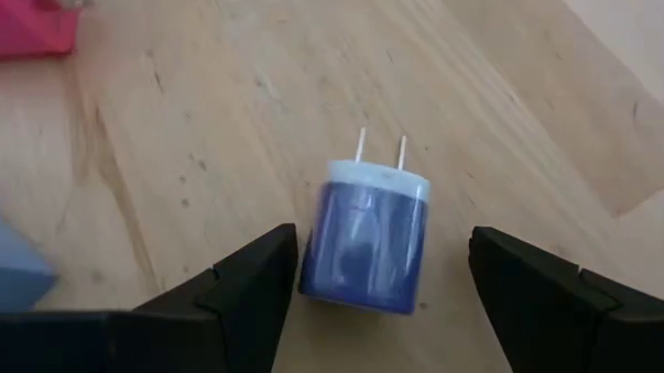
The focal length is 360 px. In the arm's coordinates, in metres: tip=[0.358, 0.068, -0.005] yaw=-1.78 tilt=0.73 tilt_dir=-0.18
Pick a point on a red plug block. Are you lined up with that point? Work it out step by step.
Red plug block: at (37, 4)
Spot straight below the gripper: (380, 237)
Offset right in the image ≈ -0.115 m
Offset up in the image ≈ 0.074 m
Image right, in the arm's axes = (cos(yaw), sin(yaw)) = (cos(-1.78), sin(-1.78)) = (-0.208, -0.978)
Image up, in the arm's axes = (-sin(yaw), cos(yaw)) = (0.978, -0.208)
Move = offset right × image right + offset up × image up = -0.115 × (-0.208, -0.978) + 0.074 × (0.978, -0.208) = (0.096, 0.097) m
Goal = tip + move = (0.358, 0.068) + (0.096, 0.097) = (0.454, 0.165) m
Distance to move = √(0.096² + 0.097²) = 0.136 m
Lined up (within 0.02 m)? 0.136 ≥ 0.02, so no
